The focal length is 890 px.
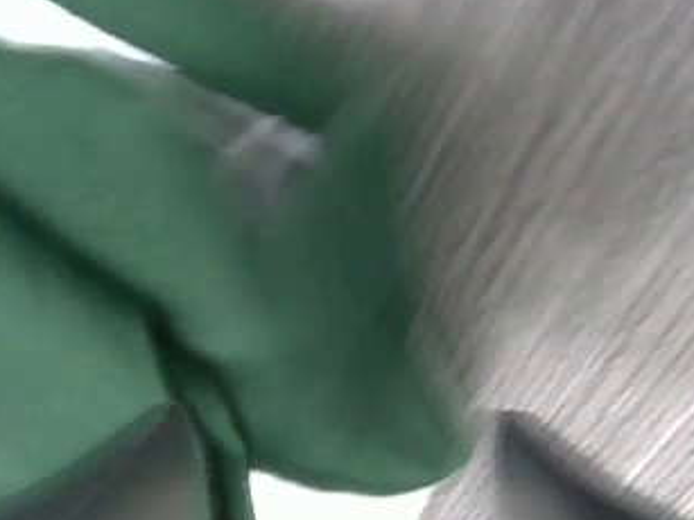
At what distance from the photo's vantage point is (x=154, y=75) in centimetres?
17.9

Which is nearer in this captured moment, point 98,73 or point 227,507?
point 98,73

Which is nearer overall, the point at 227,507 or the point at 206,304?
the point at 206,304

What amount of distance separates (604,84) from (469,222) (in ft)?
0.123

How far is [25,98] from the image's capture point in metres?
0.192

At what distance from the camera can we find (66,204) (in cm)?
19.7

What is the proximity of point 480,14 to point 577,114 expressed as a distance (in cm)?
2.4

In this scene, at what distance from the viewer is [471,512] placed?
21.1 centimetres

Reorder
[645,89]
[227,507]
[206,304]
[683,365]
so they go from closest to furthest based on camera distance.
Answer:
[645,89], [683,365], [206,304], [227,507]

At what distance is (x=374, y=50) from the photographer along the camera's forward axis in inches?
6.48

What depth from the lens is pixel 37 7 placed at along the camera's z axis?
0.623ft

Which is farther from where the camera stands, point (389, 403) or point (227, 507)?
point (227, 507)

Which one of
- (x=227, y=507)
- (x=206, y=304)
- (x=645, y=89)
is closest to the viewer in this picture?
(x=645, y=89)

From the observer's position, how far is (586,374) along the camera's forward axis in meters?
0.180

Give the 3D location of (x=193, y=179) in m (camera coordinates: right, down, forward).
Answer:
(-0.031, -0.016, 0.182)

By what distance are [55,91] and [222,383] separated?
0.073 m

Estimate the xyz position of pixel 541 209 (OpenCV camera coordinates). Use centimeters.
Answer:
(3.6, -0.9, 16.6)

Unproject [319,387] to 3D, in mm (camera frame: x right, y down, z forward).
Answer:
(-6, 28, 190)

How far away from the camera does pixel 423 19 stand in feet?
0.520

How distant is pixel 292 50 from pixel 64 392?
10.6 centimetres

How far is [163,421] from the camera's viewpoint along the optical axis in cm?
12.6

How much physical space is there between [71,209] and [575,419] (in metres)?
0.119
